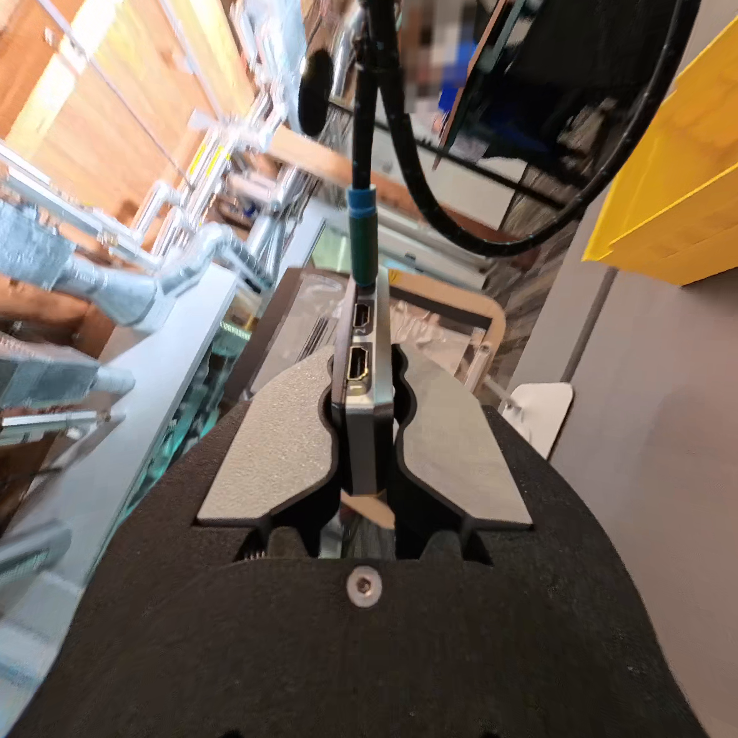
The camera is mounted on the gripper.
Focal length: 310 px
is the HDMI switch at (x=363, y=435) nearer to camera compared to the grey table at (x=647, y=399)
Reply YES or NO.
YES.

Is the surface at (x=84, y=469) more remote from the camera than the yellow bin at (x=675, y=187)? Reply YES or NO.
YES.

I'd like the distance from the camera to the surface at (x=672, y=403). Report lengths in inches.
11.2 inches from the camera.

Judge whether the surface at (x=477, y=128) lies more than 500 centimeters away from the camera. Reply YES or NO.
NO.

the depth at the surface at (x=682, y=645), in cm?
20.3 centimeters or so.

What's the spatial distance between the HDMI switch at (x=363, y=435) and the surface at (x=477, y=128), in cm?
About 275.0 centimeters.

